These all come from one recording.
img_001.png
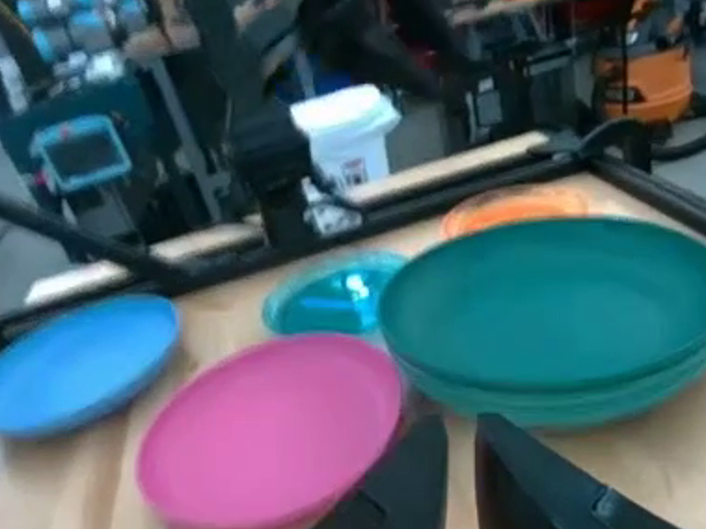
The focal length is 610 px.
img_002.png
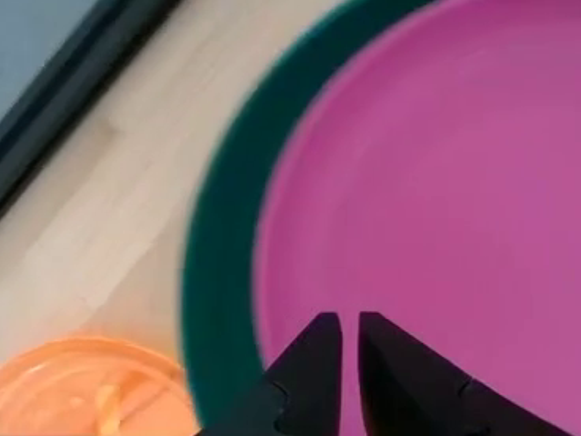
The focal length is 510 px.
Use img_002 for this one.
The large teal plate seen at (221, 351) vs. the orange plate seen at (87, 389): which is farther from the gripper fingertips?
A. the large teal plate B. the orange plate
B. the orange plate
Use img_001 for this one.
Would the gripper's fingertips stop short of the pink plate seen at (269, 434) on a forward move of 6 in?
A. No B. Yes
B. Yes
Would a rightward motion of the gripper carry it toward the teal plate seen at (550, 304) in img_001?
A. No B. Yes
B. Yes
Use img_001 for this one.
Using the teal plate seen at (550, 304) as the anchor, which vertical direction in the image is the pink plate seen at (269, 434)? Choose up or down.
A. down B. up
A. down
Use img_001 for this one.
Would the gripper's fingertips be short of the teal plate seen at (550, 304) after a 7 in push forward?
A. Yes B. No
A. Yes
